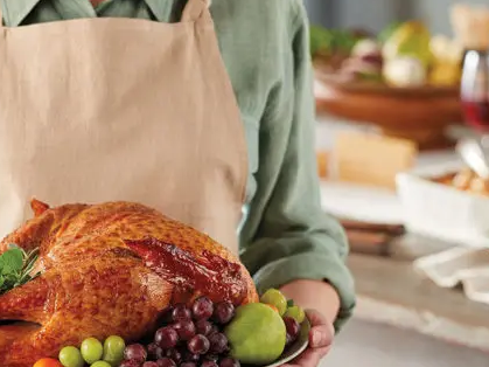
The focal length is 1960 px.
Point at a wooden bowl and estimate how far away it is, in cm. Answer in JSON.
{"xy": [393, 109], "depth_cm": 357.6}
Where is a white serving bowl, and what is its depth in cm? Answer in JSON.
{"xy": [469, 206], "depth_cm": 293.1}
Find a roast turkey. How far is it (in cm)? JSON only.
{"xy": [84, 289], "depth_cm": 193.7}
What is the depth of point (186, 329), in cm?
191.4
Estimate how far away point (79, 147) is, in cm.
214.7
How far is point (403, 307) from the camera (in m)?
2.650
